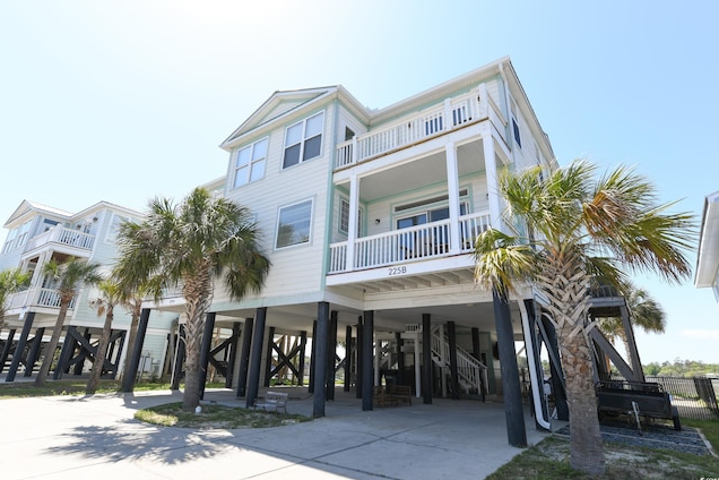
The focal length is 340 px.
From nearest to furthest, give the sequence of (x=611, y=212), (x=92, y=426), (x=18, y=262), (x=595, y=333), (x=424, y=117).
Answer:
1. (x=611, y=212)
2. (x=92, y=426)
3. (x=424, y=117)
4. (x=595, y=333)
5. (x=18, y=262)

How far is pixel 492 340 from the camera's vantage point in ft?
69.2

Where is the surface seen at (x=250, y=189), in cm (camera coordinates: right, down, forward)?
(-441, -204, 1371)

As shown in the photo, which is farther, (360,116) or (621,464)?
(360,116)

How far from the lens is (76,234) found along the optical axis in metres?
21.7

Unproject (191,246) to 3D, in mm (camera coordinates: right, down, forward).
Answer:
(-5059, 186, 10202)

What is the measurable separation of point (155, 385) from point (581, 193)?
20.9 metres

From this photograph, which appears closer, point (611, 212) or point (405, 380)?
point (611, 212)

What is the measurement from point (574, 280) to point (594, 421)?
81.7 inches

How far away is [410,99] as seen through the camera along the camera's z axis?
41.2ft

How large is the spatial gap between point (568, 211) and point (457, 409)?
8789mm

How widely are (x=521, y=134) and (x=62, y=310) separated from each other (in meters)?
22.3

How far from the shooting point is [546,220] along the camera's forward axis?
211 inches

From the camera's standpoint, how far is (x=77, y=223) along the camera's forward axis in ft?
80.2

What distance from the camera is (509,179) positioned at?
19.7 feet

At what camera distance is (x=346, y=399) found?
1418 cm

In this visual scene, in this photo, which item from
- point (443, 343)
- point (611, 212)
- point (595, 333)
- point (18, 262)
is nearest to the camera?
point (611, 212)

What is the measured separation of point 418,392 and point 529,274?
11.4m

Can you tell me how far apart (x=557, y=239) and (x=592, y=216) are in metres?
0.62

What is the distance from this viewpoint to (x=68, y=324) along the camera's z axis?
2039 centimetres

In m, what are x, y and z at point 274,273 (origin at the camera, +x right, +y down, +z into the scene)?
(-2.91, 1.13, 11.54)

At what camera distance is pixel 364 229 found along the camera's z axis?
42.0 ft

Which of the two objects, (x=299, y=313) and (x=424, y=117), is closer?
(x=424, y=117)
